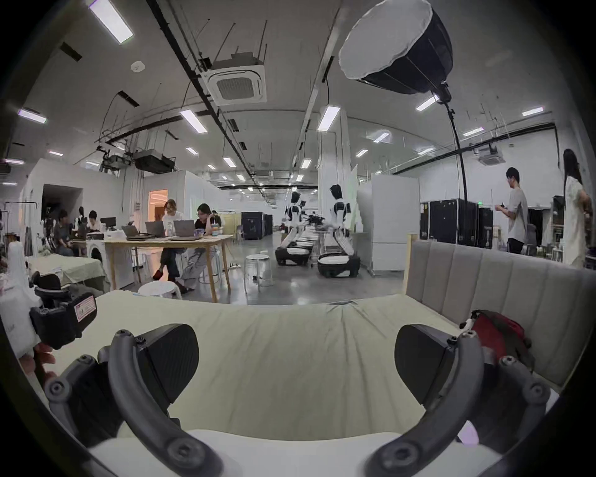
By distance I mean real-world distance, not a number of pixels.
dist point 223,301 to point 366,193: 2.95 meters
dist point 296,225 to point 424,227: 3.23 meters
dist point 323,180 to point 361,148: 3.27 meters
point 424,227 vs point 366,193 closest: Point 366,193
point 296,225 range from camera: 3.60 meters
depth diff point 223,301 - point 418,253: 1.05 meters
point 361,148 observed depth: 7.06 meters
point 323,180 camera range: 5.65 meters
